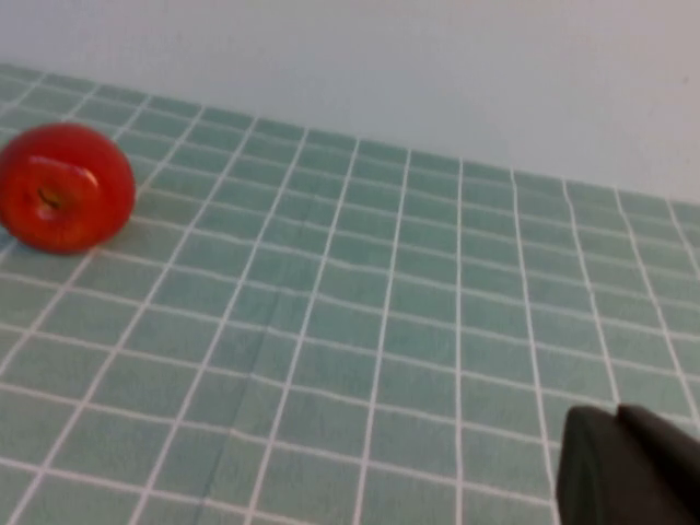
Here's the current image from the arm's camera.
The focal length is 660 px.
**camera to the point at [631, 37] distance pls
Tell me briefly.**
Roughly 53.5 cm.

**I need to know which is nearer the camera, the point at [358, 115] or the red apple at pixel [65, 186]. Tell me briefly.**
The red apple at pixel [65, 186] is in front.

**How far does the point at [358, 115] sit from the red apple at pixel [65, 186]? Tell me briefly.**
30.0 cm

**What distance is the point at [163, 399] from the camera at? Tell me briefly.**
Its depth is about 35.2 cm.

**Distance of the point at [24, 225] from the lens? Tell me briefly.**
I'd estimate 39.2 cm.

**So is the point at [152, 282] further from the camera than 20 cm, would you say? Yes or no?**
yes

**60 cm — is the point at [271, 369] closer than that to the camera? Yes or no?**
yes

